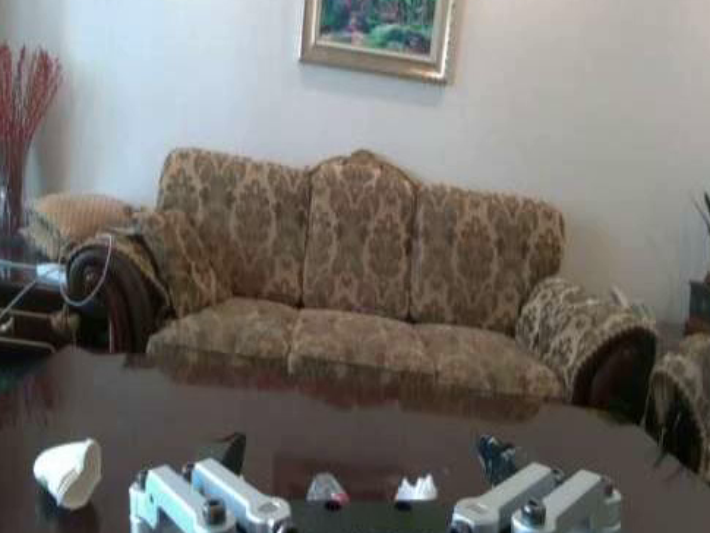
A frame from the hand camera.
**Question:** the camera and the point at (498, 283) less than 130 cm apart? Answer yes or no.
**Answer:** No.

**Question:** The point at (66, 204) and the point at (682, 259): which one is nearer to the camera?
**Answer:** point at (66, 204)

**Question:** What's the camera's distance to the point at (174, 375) (cm)? Digits only.
**Answer:** 129

